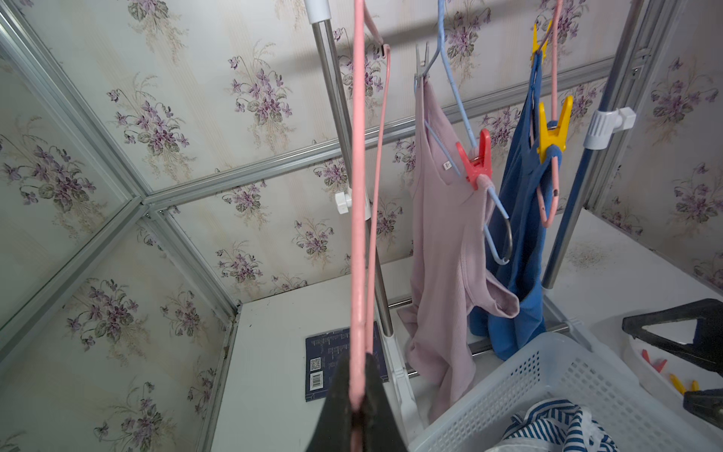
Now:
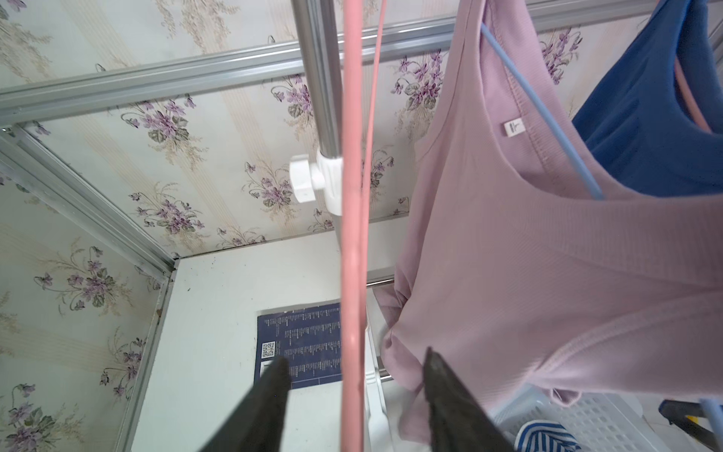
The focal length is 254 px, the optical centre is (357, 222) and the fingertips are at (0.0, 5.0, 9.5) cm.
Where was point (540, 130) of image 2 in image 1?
[457, 163]
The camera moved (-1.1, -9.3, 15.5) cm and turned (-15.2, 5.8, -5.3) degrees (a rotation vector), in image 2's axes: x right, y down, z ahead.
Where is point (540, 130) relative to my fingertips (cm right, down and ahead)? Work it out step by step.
Match in image 1: (457, 163)
Lens distortion: small
Corrected for the turn = (457, 163) rotated by (15.2, -5.8, 5.3) degrees = (445, 99)
Disparity in x = 445 - 540 = -95 px
Pixels from centre = 445 - 357 = 88 px
Depth = (focal length * move right - pixels from centre * move ahead) / disparity = (254 * (-1.1) - 88 * 15.5) / (-95) = (-279.4 - 1364) / (-95) = -1643.4 / (-95) = 17.3 cm
Right of the camera ~ 12.5 cm
Down from the camera ~ -5.9 cm
Offset = (right, down, depth) - fingertips = (12.5, -5.9, 17.3) - (0.0, 5.0, 9.5) = (12.5, -10.9, 7.8) cm
Between the fingers? no
